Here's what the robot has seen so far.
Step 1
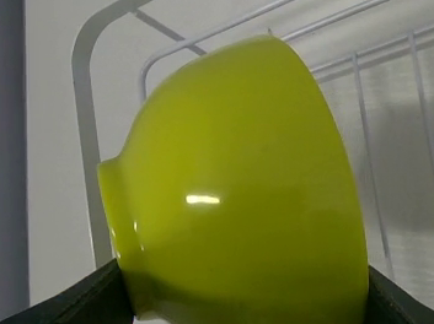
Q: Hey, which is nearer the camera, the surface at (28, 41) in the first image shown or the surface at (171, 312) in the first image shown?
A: The surface at (171, 312) in the first image shown
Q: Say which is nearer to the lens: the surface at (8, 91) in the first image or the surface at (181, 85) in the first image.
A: The surface at (181, 85) in the first image
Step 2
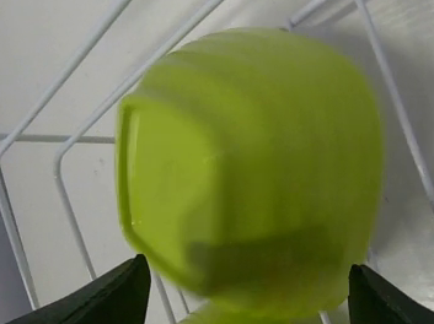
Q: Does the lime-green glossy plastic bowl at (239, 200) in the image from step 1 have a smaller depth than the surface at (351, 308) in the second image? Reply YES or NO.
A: YES
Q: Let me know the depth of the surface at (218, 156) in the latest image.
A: 124 millimetres
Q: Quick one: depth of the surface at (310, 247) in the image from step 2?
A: 133 millimetres
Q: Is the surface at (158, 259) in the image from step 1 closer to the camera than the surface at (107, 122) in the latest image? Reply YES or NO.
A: YES
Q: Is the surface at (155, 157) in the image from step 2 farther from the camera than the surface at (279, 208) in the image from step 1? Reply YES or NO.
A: YES
